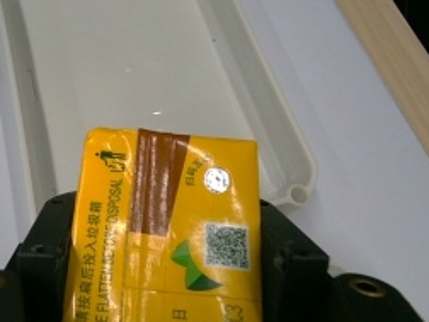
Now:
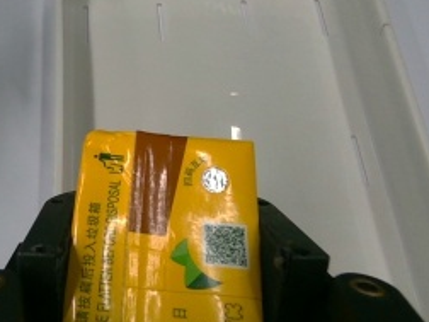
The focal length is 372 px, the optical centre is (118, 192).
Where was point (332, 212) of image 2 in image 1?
[208, 89]
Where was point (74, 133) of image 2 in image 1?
[19, 56]
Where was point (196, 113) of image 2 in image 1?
[107, 39]
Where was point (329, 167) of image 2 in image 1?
[203, 62]
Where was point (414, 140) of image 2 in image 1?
[246, 28]
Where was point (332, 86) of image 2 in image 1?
[199, 10]
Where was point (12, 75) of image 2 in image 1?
out of view
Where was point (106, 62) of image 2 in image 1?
[35, 12]
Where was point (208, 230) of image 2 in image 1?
moved
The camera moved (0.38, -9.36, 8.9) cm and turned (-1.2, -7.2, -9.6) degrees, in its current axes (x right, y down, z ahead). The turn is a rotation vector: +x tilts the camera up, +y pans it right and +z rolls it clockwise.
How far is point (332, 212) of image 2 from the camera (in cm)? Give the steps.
Match in image 1: (208, 89)
Lens distortion: small
Corrected for the turn = (208, 89) rotated by (1.2, 7.2, 9.6) degrees = (277, 97)
Shift in y = 97 - 212 = -115 px
Pixels from centre = 97 - 192 = -95 px
Depth = (focal length × move down - pixels from centre × move ahead) / shift = (372 × (-9.36) - (-95) × 8.9) / (-115) = (-3481.92 - (-845.5)) / (-115) = -2636.42 / (-115) = 22.9 cm
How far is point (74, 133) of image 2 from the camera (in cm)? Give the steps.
Match in image 1: (19, 56)
Lens distortion: small
Corrected for the turn = (19, 56) rotated by (1.2, 7.2, 9.6) degrees = (91, 40)
Shift in y = 40 - 133 = -93 px
Pixels from centre = 40 - 192 = -152 px
Depth = (focal length × move down - pixels from centre × move ahead) / shift = (372 × (-9.36) - (-152) × 8.9) / (-93) = (-3481.92 - (-1352.8)) / (-93) = -2129.12 / (-93) = 22.9 cm
